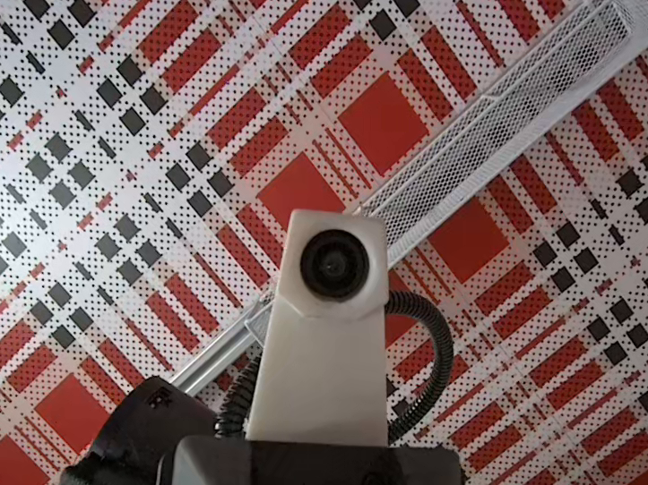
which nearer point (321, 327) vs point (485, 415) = point (321, 327)
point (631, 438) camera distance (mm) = 646
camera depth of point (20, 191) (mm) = 714
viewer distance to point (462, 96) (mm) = 641
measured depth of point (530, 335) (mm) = 652
